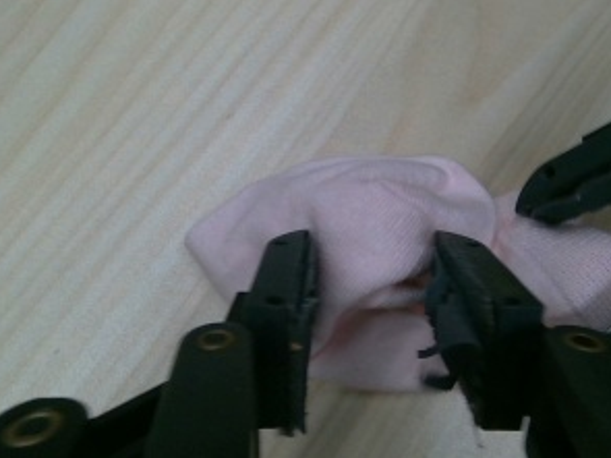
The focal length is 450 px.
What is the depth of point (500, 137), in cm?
13.8
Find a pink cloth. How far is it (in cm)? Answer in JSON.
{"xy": [371, 204], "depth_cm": 8.9}
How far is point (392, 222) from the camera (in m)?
0.088
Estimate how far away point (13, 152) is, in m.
0.134
